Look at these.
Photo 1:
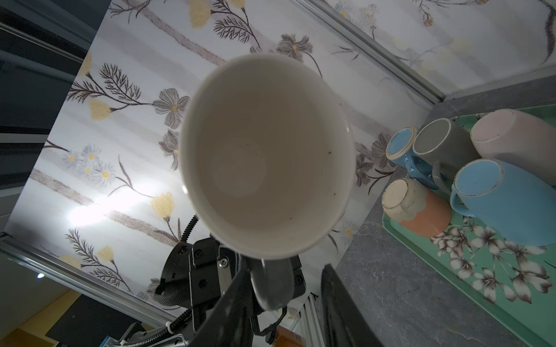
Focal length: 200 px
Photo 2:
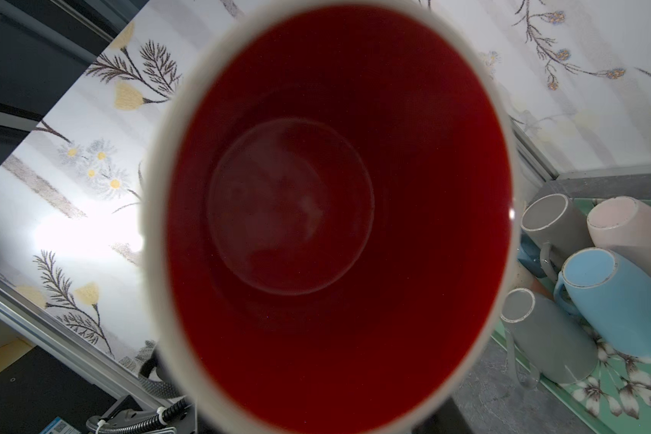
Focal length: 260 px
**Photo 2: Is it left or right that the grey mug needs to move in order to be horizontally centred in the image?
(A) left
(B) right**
A

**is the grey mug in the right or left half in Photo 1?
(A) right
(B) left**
A

